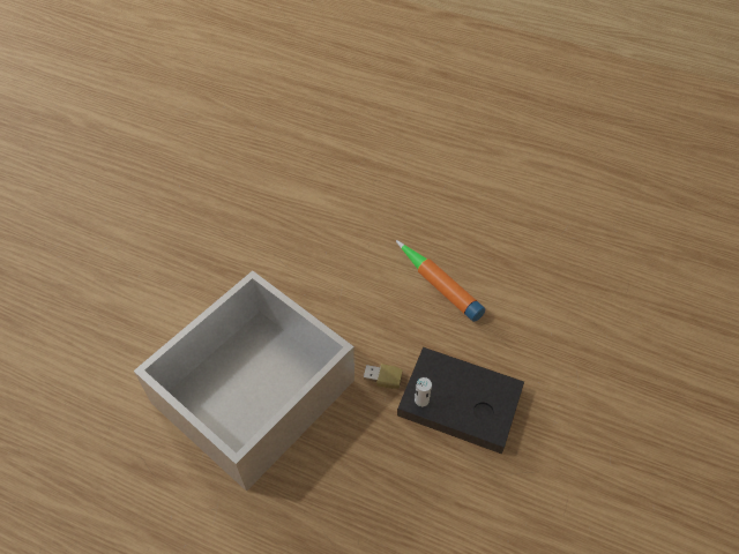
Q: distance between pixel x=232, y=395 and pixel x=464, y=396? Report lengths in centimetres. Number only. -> 18.9
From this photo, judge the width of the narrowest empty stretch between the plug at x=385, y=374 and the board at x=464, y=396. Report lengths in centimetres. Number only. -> 0.7
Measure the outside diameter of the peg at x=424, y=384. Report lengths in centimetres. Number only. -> 1.2
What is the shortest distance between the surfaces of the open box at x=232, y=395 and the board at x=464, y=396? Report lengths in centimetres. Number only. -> 4.4
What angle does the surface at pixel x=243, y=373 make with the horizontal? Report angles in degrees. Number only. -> 0
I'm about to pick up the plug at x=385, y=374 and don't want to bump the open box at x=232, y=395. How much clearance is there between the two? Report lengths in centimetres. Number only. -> 0.7
